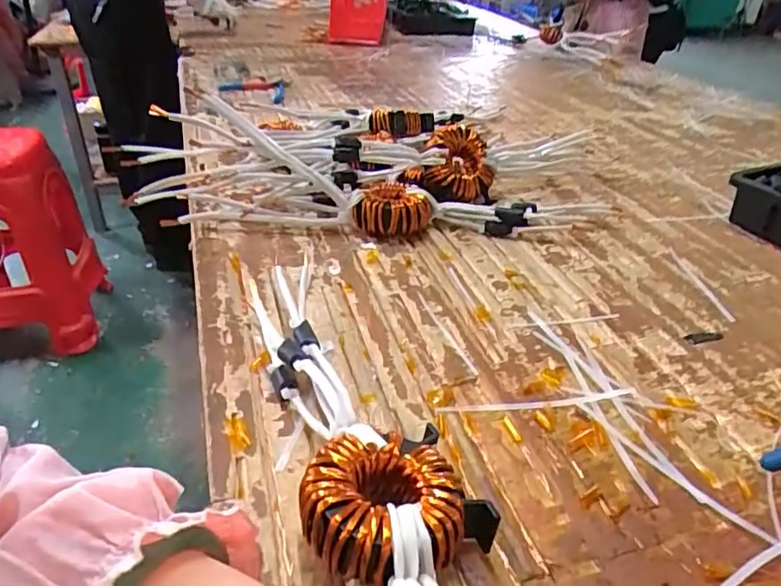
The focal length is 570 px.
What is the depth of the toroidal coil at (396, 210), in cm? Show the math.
Edge pixels: (350, 210), (433, 210)
Actual span ≈ 9.6 cm
Apparent span = 433 − 350 = 83 px
Depth = focal length × actual span ÷ apparent span = 570 × 9.6 ÷ 83 = 65.9 cm
